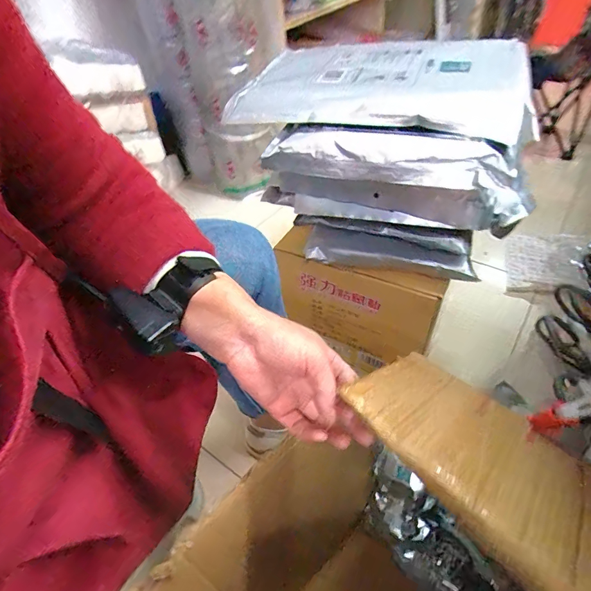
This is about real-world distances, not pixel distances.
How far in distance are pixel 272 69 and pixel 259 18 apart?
2.556ft

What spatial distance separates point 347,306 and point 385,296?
0.086m

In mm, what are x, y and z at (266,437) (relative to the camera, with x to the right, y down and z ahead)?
(-51, 249, 672)

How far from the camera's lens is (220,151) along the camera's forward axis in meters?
1.385

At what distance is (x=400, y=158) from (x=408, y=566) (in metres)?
0.568

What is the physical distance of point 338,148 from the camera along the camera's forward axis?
459 millimetres

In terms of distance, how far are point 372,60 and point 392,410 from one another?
521 millimetres

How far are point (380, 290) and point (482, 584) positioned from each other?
438 mm

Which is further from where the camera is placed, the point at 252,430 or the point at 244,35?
the point at 244,35

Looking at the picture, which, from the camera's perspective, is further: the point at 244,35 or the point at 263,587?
the point at 244,35

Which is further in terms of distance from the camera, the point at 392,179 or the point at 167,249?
the point at 392,179

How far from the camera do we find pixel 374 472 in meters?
0.589

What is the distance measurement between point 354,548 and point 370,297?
0.398 metres

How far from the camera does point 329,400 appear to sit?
0.304 metres

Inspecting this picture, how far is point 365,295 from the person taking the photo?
2.229 ft

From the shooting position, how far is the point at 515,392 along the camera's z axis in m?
0.602

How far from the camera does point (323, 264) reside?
68.1cm

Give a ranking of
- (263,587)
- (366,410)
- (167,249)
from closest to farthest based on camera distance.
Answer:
(366,410) < (167,249) < (263,587)

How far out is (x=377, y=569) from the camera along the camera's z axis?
0.566m

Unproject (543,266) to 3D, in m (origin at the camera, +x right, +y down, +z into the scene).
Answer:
(0.673, -0.079, 1.038)

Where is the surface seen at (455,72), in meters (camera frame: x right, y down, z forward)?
(0.217, -0.301, 0.517)

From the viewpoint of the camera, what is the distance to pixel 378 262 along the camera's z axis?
61.9 cm

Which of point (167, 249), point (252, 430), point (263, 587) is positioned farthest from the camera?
point (252, 430)
